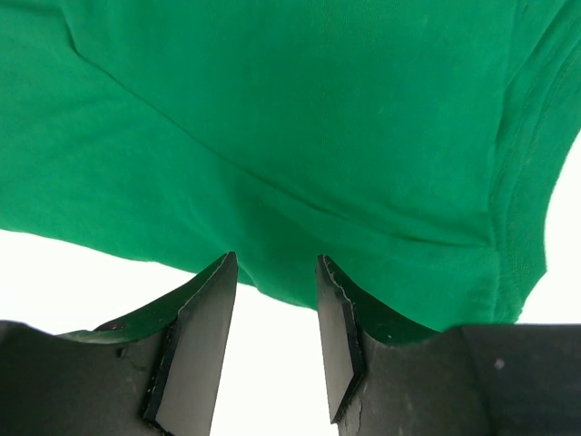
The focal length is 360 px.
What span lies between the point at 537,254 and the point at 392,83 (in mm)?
108

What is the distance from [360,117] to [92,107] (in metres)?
0.127

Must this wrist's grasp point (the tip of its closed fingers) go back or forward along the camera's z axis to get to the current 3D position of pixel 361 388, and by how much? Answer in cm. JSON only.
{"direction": "back", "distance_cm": 8.3}

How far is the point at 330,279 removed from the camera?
0.115m

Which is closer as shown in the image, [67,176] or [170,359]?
[170,359]

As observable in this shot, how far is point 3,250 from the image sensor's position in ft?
0.707

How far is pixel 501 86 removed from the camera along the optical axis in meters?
0.141

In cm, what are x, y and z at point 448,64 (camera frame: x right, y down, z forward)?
(6.3, -6.3, 13.9)

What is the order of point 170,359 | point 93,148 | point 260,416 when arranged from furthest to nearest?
point 260,416
point 93,148
point 170,359

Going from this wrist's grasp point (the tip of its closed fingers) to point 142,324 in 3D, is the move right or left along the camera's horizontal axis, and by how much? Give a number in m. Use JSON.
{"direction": "left", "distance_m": 0.026}

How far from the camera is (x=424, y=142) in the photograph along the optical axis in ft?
0.499

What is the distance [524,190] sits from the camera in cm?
15.6

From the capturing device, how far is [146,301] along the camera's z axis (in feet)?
0.707

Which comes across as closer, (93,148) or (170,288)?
(93,148)

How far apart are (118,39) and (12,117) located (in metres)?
0.075

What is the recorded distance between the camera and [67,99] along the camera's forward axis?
169 mm

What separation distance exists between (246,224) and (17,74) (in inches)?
5.11

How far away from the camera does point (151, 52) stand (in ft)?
0.497

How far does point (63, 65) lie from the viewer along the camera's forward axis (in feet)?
0.529

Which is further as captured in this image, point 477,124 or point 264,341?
point 264,341

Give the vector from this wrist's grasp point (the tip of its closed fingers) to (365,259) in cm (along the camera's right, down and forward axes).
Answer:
(4.3, 0.1, 2.6)

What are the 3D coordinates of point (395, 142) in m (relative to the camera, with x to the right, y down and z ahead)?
(0.045, -0.035, 0.154)

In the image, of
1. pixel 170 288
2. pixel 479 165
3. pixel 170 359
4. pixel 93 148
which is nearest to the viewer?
pixel 170 359

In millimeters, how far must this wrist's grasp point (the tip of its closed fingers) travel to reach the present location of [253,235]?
32

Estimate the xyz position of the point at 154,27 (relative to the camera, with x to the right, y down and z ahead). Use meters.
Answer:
(-0.057, -0.082, 0.147)

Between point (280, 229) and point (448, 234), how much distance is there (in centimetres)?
8.0
